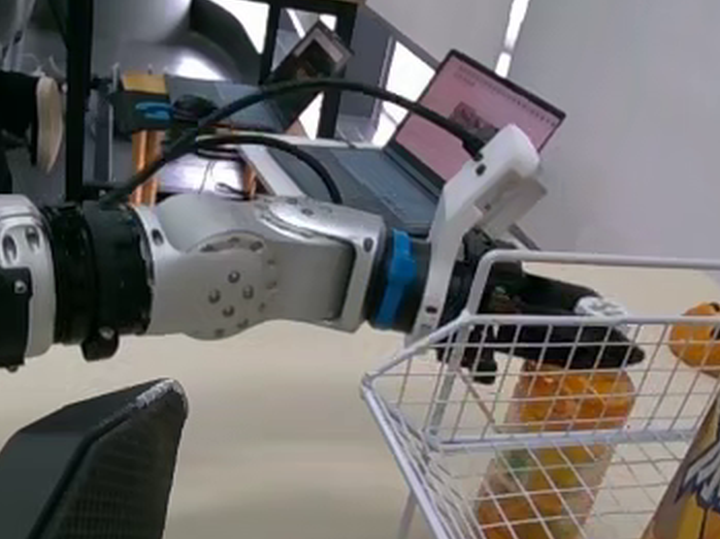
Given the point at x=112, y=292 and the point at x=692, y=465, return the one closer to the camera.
The point at x=692, y=465.
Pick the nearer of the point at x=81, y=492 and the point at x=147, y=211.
The point at x=81, y=492.
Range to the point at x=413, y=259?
Roughly 15.2 in.
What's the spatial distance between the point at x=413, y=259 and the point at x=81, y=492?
Roughly 12.7 in.
